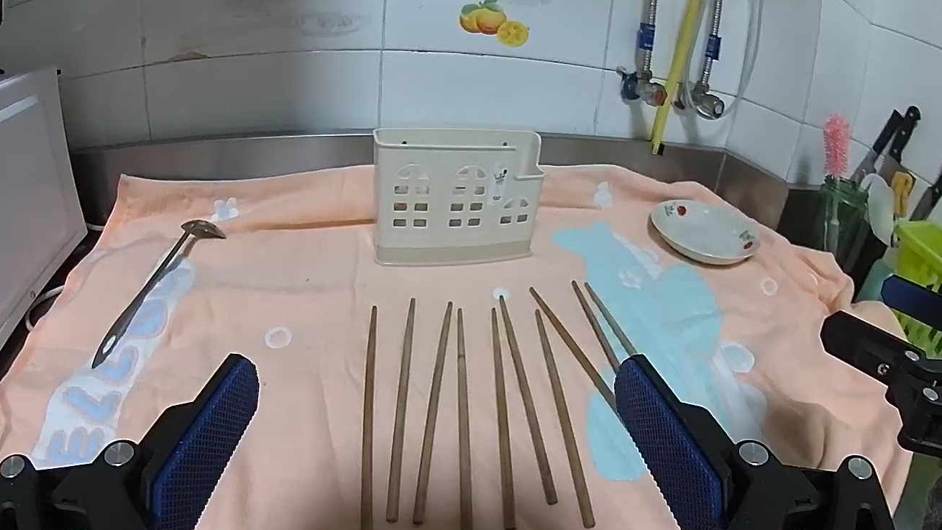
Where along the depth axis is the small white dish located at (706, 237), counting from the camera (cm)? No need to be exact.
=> around 60 cm
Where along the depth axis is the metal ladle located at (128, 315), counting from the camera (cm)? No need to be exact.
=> around 36 cm
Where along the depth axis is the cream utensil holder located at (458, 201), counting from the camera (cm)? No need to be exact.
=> around 48 cm
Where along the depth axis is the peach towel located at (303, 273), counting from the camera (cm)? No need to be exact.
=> around 47 cm
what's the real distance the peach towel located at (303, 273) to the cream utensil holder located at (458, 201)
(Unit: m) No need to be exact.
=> around 0.19 m
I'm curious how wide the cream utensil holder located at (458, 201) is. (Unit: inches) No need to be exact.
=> around 7 in
